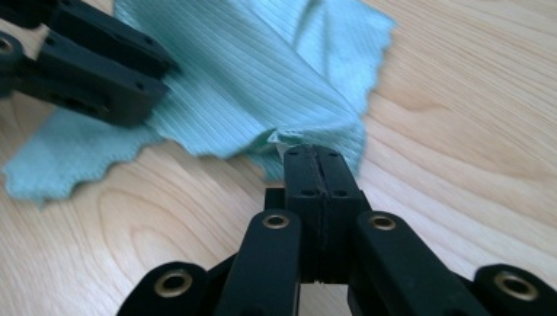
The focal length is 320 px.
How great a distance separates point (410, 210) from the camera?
0.12 meters

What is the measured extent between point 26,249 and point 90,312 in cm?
3.5

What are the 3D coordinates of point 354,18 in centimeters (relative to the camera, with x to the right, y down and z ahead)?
(3.7, -6.8, 15.3)

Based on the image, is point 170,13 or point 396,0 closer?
point 170,13

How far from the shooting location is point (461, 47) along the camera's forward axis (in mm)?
163

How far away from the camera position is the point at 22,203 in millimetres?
121

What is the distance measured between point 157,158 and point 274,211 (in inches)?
3.03

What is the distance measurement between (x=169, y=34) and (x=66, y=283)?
0.327 feet

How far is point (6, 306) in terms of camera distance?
0.10 meters

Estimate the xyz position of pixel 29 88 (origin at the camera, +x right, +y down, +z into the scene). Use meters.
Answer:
(-0.081, -0.023, 0.103)

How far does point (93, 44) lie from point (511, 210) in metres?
0.16

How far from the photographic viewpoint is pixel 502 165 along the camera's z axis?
0.421 ft

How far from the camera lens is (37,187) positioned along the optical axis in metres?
0.12

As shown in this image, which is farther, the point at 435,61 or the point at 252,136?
the point at 435,61

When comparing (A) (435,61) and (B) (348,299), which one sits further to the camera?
(A) (435,61)

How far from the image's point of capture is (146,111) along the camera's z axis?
12.3 cm

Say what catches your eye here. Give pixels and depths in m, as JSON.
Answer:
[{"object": "cloth", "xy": [268, 67], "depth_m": 0.112}]

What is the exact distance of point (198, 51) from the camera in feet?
0.42
